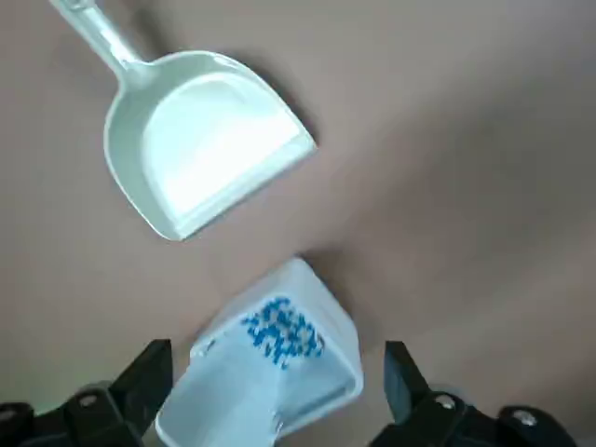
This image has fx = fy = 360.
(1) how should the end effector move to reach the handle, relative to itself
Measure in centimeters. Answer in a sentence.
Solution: In the end effector's own frame, reaching the handle takes a move of 20.9 centimetres to the left, 23.3 centimetres up and 22.9 centimetres forward.
